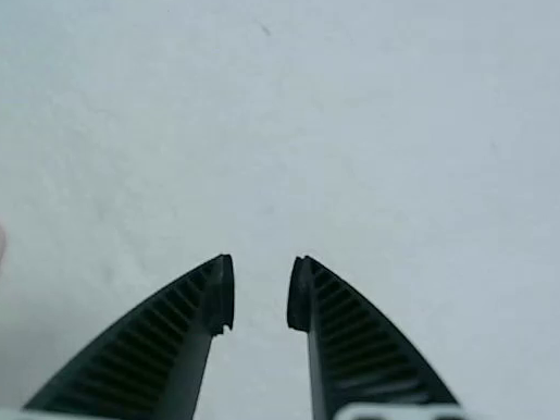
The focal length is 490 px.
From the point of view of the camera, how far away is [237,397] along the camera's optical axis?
0.802 feet

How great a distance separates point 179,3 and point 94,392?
0.286 m

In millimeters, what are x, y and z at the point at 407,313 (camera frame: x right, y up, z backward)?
(69, -56, -268)

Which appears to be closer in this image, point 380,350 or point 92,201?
point 380,350

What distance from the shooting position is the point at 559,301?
279 mm

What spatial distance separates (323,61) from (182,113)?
9.7 cm

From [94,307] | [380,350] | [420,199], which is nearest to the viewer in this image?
[380,350]

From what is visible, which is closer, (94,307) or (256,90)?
(94,307)

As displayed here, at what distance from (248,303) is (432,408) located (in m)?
0.184

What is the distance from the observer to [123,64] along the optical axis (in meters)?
0.298

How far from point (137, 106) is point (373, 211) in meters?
0.153

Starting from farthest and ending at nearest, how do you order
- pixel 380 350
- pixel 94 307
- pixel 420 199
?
pixel 420 199
pixel 94 307
pixel 380 350

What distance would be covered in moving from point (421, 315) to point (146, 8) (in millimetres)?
251

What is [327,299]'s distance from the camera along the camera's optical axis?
11.7cm

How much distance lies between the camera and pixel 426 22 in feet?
1.096

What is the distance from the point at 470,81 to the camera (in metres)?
0.322

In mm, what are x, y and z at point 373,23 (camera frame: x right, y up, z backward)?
(62, 124, -329)

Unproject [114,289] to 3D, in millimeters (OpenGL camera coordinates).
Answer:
(-86, -42, -254)

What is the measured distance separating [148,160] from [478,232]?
0.641 feet

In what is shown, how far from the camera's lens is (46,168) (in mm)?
272

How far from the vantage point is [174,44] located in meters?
0.307

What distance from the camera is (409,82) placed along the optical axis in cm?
31.7

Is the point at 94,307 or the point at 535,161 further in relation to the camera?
the point at 535,161
